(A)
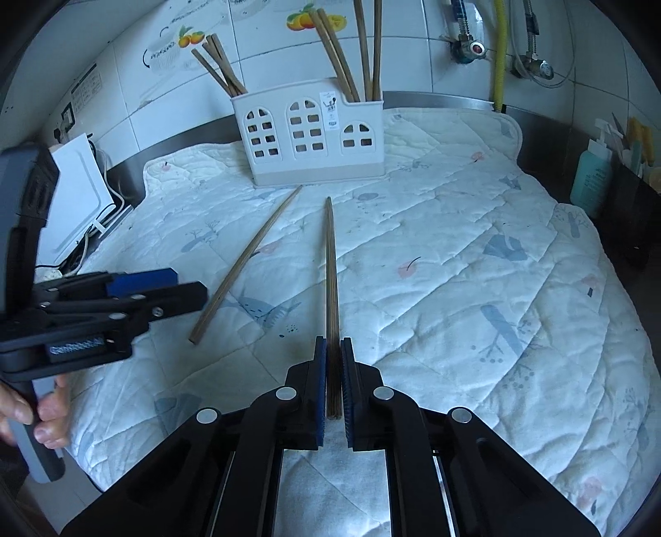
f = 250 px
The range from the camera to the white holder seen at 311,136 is 28.3 cm.
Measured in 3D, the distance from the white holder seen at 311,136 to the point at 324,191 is 7.6 cm.
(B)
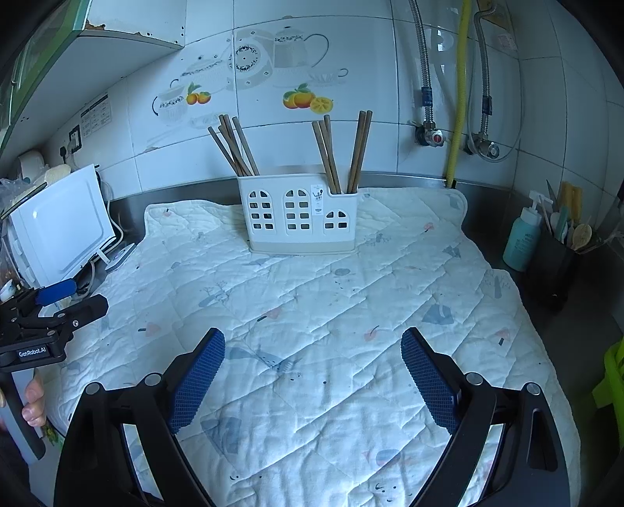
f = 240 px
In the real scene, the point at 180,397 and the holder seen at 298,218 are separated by 34.3 cm, point to point.
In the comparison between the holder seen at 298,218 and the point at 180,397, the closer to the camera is the point at 180,397.
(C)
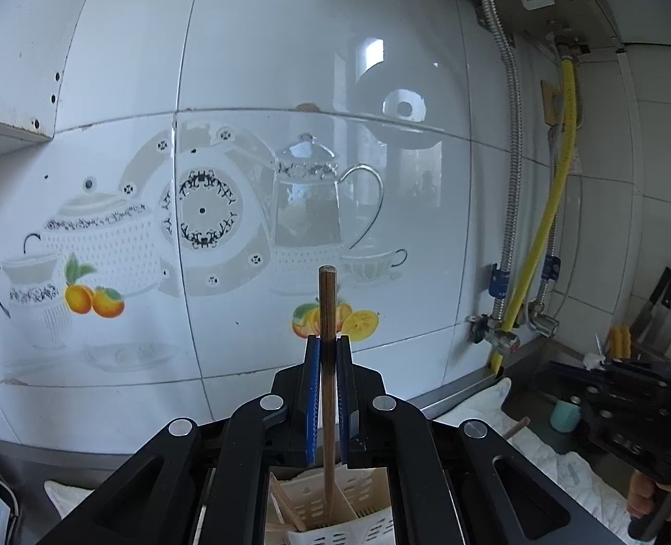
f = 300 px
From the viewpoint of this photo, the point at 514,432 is 19.5 cm away.
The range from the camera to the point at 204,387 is 26.8 cm.
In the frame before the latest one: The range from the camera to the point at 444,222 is 47.0 cm.
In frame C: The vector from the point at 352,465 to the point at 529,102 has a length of 54.8 cm.
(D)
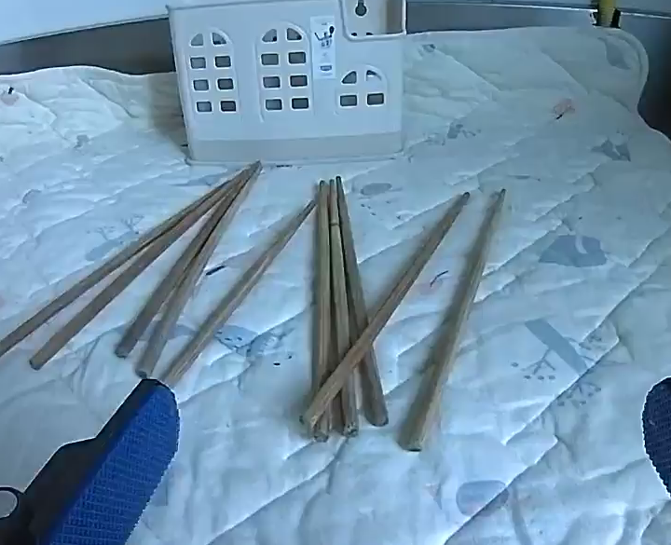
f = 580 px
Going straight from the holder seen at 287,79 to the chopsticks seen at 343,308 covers 22.0 cm.
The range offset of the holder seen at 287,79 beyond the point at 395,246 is 7.4 cm.
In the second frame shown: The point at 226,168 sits 49.2 cm from the camera.
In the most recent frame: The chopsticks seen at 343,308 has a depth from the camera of 31.4 cm.
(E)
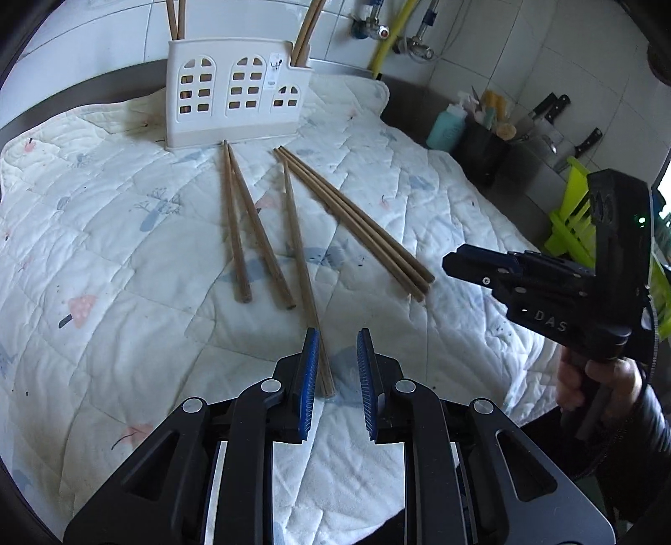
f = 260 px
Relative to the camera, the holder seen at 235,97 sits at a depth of 24.2 cm.
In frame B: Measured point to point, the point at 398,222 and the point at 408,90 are 28.9 cm apart.
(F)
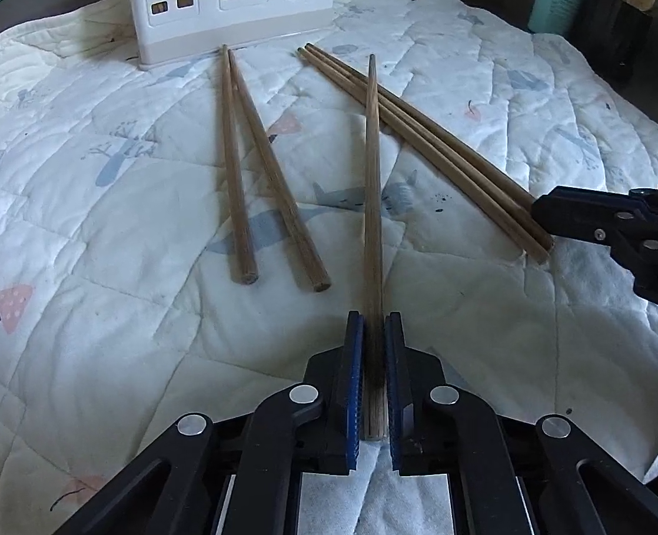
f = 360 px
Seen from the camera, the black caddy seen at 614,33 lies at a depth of 29.0 cm.
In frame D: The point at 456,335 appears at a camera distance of 28.8 cm.
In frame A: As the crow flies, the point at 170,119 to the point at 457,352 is 63.4 cm.
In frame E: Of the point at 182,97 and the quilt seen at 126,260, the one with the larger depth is the point at 182,97.
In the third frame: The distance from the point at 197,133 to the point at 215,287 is 13.6 cm.
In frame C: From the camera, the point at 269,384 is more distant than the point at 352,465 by 23.0 cm.
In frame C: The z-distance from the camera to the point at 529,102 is 35.7 cm.
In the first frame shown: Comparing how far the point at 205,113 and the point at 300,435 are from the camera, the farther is the point at 205,113.
